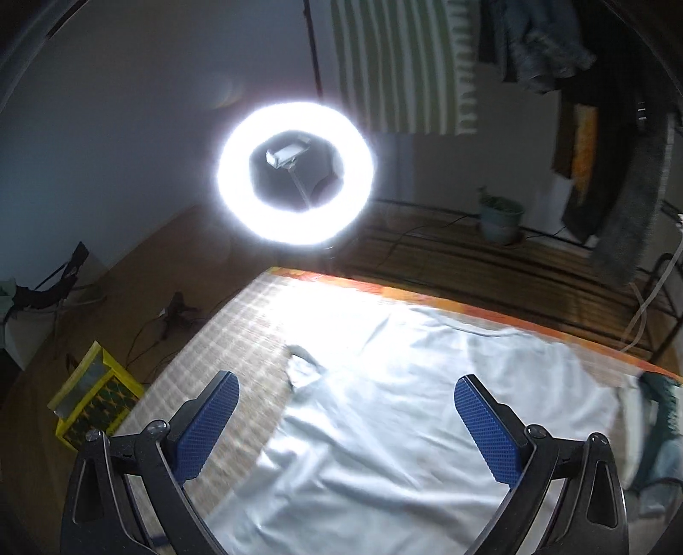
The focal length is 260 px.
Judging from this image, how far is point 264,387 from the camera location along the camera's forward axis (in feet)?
1.121

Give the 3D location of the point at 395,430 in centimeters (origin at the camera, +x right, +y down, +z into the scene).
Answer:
(5.7, 14.8, 25.3)

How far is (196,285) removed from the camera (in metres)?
1.194

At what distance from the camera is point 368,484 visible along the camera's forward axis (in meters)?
0.210

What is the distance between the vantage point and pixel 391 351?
354mm

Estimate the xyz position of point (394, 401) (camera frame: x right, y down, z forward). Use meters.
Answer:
(0.060, 0.127, 0.289)

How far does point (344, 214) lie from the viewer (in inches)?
18.84

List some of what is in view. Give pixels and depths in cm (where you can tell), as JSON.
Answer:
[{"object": "bright ring light", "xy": [296, 173]}, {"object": "potted plant", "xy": [501, 217], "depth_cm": 64.2}, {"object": "yellow box", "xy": [91, 397]}]

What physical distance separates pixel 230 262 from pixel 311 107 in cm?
112.4

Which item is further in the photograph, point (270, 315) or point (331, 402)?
point (270, 315)

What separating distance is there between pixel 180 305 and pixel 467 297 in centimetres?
105.7

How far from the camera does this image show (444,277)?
961mm

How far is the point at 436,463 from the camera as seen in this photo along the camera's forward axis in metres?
0.213

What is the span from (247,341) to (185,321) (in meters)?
0.720

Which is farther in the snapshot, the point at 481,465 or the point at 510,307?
the point at 510,307

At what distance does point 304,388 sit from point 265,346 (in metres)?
0.111

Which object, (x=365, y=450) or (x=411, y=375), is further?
(x=411, y=375)

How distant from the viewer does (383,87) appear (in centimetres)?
58.0
